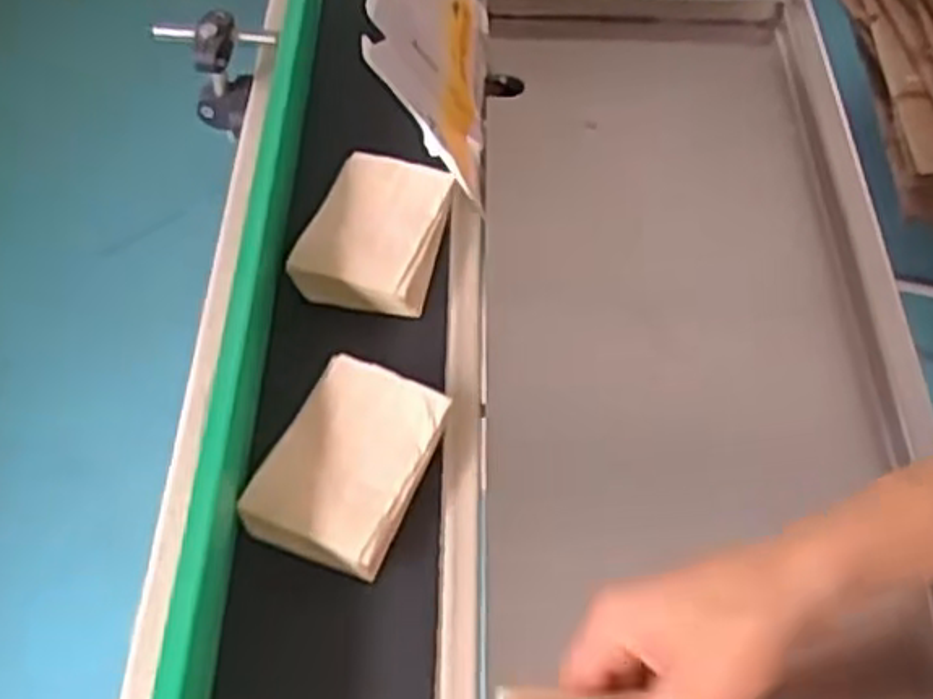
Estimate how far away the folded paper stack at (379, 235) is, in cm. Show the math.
Edges: (388, 156), (350, 309)
Real size: about 9.7 cm
Apparent size = sqrt((388 - 350)^2 + (309 - 156)^2) = 158 px
Focal length: about 1030 px
Distance from the camera = focal length * real size / apparent size = 1030 * 9.7 / 158 = 63.2 cm
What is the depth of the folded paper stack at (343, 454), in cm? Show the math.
Edges: (385, 367), (298, 556)
Real size: about 10.7 cm
Apparent size = sqrt((385 - 298)^2 + (556 - 367)^2) = 208 px
Distance from the camera = focal length * real size / apparent size = 1030 * 10.7 / 208 = 53.0 cm
